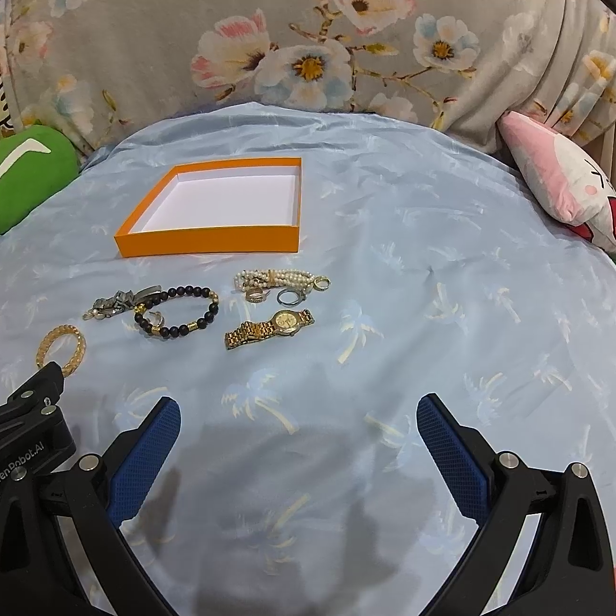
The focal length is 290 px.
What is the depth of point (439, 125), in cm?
54.7
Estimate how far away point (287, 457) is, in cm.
16.1
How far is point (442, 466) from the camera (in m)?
0.083
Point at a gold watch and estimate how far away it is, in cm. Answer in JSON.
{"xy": [288, 321], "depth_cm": 22.9}
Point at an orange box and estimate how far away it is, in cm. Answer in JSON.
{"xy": [238, 204], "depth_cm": 35.9}
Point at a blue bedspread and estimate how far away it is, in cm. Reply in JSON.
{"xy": [298, 493], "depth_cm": 14.7}
